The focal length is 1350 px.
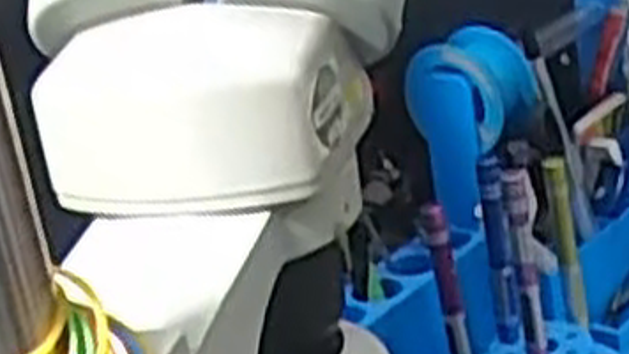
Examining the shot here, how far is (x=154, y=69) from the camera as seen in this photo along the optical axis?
1.415ft

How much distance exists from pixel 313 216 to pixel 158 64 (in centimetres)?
7.4

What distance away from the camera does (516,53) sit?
0.598m

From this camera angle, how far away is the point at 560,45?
693 mm

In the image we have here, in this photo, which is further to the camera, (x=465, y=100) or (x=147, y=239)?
(x=465, y=100)

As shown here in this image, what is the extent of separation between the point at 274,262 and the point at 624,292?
29.2 cm

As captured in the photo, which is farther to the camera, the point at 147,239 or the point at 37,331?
the point at 147,239

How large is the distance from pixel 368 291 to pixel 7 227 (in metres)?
0.317

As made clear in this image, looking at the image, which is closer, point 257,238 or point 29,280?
point 29,280

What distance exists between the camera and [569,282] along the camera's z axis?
1.893 ft

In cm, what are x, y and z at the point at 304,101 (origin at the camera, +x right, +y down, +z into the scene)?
(-0.3, -2.1, 38.1)

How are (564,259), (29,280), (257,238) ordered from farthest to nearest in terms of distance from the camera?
1. (564,259)
2. (257,238)
3. (29,280)

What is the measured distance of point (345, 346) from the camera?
1.525ft

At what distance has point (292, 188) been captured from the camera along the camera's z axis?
1.273 feet

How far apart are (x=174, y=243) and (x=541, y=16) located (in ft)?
1.076

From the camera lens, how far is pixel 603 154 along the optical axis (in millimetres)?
664

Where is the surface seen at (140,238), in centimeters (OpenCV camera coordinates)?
(-5.3, 1.9, 41.0)

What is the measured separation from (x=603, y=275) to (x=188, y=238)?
0.996 feet

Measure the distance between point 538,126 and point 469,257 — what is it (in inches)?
2.63

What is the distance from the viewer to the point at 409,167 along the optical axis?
0.615 metres

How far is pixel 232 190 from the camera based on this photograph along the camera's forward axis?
0.398 meters

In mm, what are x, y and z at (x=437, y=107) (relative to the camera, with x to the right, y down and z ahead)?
(55, -31, 608)

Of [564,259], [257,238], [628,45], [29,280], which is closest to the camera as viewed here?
[29,280]
